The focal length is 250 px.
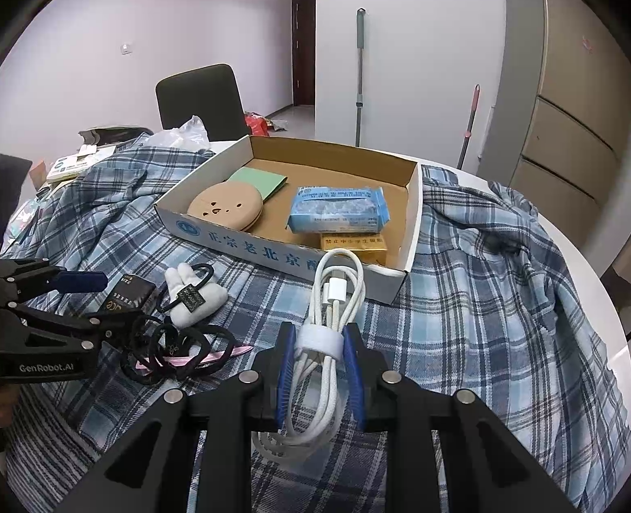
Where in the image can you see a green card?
(258, 181)

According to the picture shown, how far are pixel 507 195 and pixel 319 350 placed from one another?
0.38 m

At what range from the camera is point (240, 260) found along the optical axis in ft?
0.70

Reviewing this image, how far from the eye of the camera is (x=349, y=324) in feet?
0.38

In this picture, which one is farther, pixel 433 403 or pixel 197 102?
pixel 197 102

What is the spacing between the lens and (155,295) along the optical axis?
0.17 meters

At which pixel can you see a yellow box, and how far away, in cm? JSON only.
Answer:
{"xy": [353, 242], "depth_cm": 19.8}

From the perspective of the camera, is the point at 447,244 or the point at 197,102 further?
the point at 197,102

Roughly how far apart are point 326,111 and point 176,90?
0.79 m

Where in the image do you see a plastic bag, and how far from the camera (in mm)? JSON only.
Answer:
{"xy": [183, 134], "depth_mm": 368}

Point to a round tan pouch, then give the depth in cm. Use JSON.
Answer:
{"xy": [225, 205], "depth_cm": 23.7}

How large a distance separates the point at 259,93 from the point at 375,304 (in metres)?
3.33

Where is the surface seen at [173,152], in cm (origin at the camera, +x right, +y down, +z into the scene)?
(-21.6, -16.0, 31.1)

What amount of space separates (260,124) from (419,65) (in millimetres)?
1702

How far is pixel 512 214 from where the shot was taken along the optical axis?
20.6 cm

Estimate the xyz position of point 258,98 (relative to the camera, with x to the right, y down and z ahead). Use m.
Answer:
(-0.721, -2.016, 2.656)

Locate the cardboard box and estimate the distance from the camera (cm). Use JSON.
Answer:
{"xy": [276, 256], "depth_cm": 18.7}

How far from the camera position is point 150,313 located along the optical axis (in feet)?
0.54

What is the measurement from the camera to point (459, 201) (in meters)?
0.25

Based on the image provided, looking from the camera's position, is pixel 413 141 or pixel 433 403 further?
pixel 413 141

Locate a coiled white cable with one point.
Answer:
(331,315)

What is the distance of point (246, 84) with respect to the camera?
233.4cm

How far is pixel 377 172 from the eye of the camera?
0.973 feet
